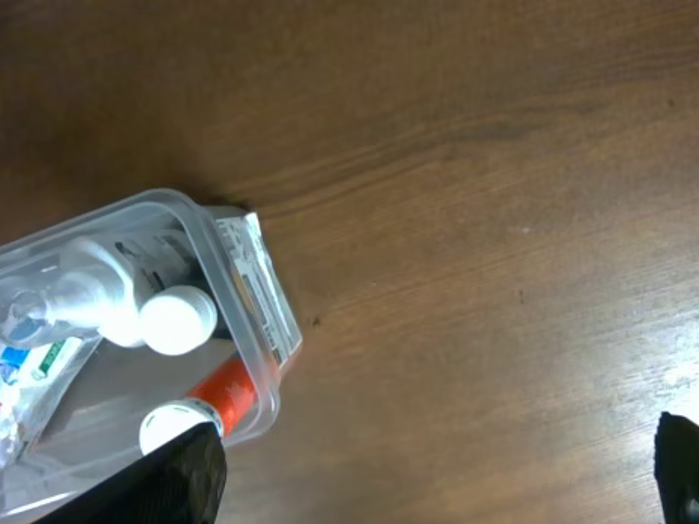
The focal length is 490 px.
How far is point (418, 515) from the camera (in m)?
0.361
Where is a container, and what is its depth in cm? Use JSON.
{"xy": [130, 379], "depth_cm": 35.5}
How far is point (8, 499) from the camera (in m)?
0.378
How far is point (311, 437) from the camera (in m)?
0.355
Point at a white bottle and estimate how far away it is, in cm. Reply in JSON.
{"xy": [80, 299], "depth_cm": 21.4}
